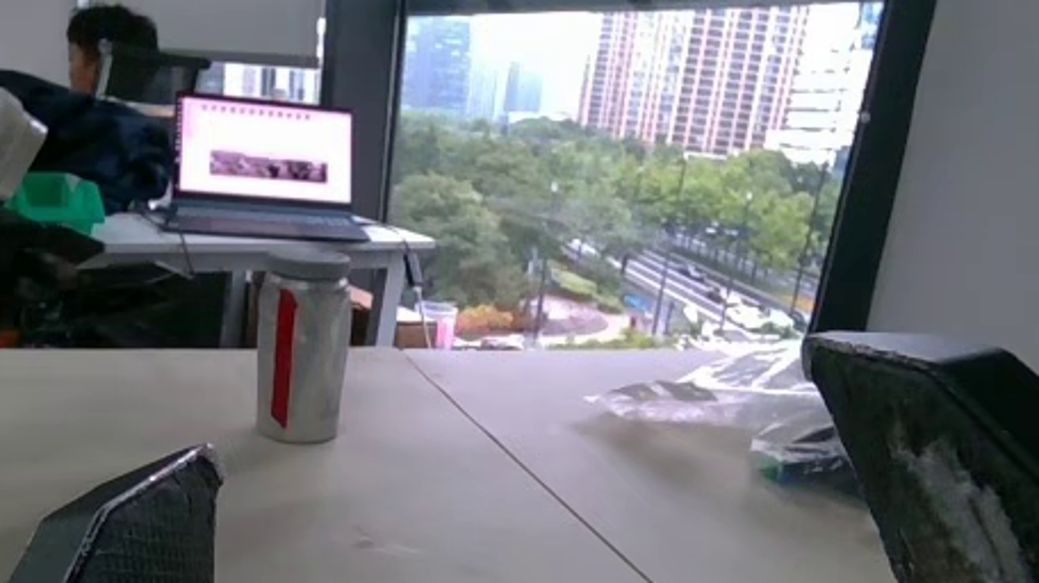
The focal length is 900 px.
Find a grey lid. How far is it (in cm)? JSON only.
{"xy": [308, 263], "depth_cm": 52.6}
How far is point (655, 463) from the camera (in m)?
0.579
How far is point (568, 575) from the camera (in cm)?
43.1
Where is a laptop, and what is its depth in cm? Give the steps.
Location: (263, 169)
Endpoints: (179, 162), (349, 177)
Span in the image = √((349 − 179)² + (177 − 162)²) = 171 px
Real span ≈ 29.5 cm
Distance = focal length × real span / span in the image = 900 × 29.5 / 171 = 155.3 cm
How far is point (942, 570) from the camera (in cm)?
7.5
